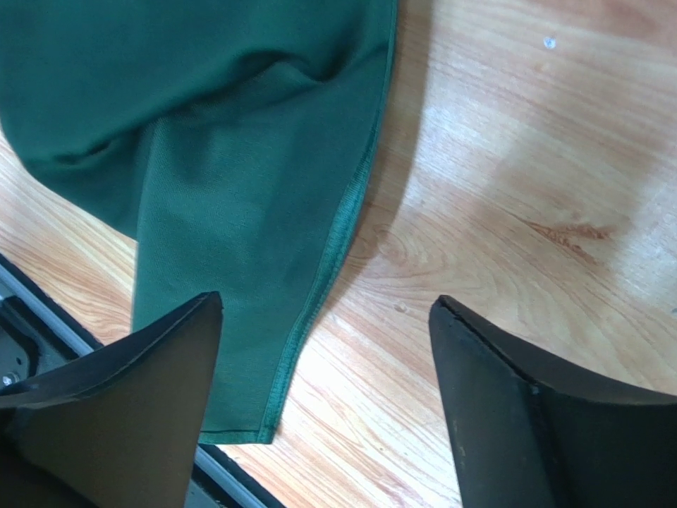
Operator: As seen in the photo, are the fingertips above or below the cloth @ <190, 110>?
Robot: Below
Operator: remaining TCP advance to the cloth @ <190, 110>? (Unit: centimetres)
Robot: 10.1cm
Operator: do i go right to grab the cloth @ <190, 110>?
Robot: No
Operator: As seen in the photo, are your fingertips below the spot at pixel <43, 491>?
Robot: No
